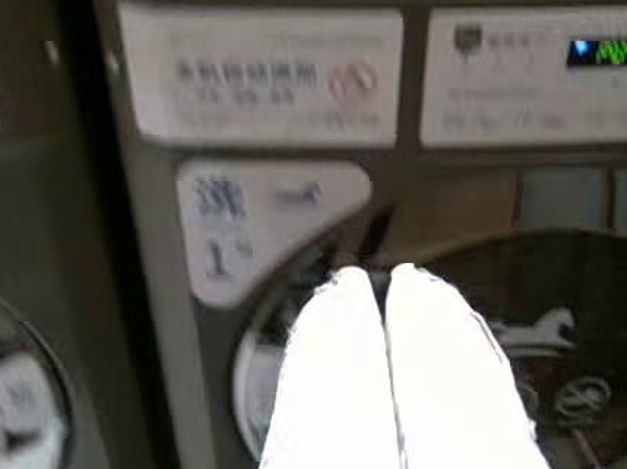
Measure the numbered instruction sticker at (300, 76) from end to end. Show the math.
Real size ≈ 19.2 cm
Opposite edges: (126, 73), (398, 79)
Size in the image = √((398 - 126)² + (79 - 73)²) = 272 px
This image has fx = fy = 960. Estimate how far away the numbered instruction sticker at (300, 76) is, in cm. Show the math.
Depth = focal length × real size / size in the image = 960 × 19.2 / 272 = 67.8 cm
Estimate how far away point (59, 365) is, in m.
0.92
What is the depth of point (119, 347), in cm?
93.6
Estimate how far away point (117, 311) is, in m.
0.91
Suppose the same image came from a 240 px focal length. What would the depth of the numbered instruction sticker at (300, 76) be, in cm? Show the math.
Depth = focal length × real size / size in the image = 240 × 19.2 / 272 = 16.9 cm
